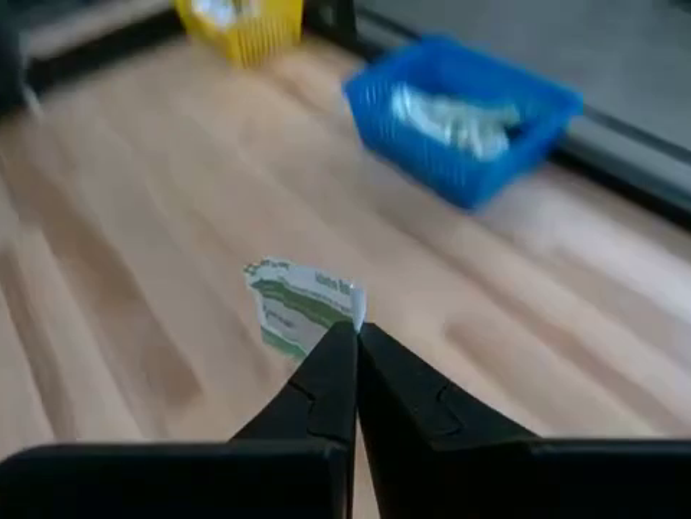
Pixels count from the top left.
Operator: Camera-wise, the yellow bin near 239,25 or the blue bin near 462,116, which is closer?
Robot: the blue bin
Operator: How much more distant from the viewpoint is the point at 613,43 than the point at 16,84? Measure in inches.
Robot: 64.0 inches
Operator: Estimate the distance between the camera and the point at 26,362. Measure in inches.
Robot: 11.8 inches
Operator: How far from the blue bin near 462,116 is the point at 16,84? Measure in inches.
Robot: 19.2 inches
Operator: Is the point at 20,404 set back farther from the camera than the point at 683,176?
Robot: no
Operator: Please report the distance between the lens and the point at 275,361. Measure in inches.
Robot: 11.5 inches
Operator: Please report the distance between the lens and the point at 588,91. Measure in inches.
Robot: 75.3 inches
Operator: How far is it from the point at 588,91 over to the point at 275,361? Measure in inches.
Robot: 80.4 inches
